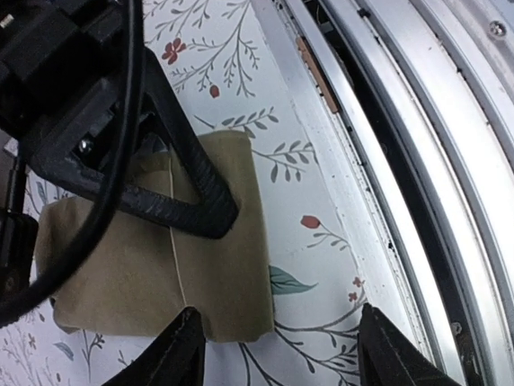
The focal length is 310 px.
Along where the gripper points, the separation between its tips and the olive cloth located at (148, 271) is 3.8 cm.
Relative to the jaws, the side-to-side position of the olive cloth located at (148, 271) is 6.5 cm left.
